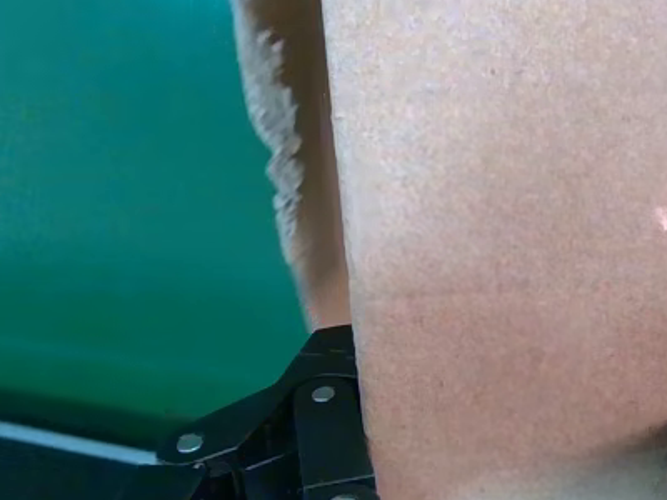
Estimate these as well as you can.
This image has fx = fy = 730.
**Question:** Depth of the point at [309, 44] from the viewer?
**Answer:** 367 mm

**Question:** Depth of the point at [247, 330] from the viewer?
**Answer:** 1835 mm

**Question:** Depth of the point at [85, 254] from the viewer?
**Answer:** 1926 mm

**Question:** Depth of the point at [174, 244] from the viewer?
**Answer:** 1785 mm

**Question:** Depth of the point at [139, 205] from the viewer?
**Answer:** 1764 mm

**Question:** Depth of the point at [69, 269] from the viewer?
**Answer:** 1993 mm

